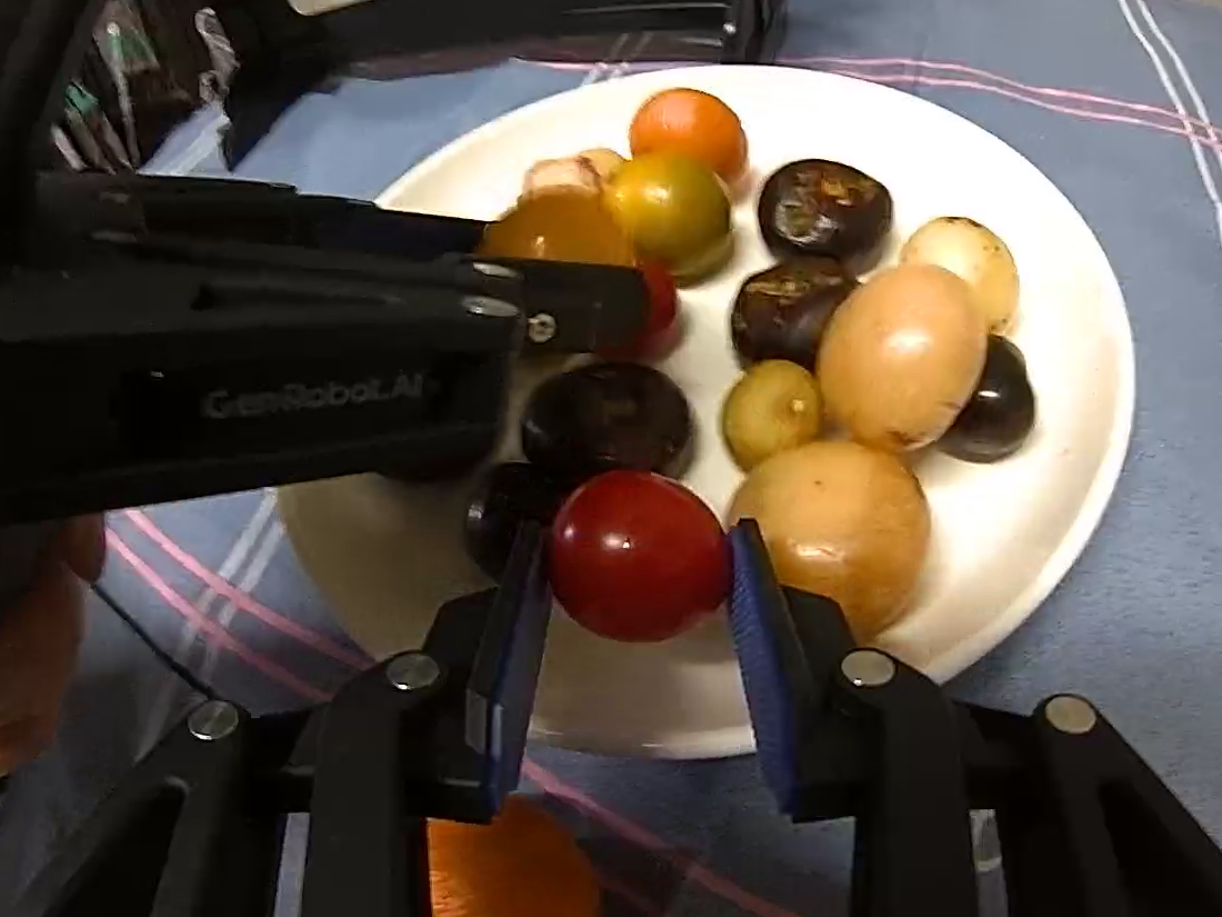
If this photo were flipped upside down, would the orange at (x=512, y=888) appear above the red tomato at (x=641, y=557)?

yes

Rotating the picture 90 degrees counterclockwise, which would sit farther left, the red tomato at (x=641, y=557) or the orange at (x=512, y=888)?

the red tomato

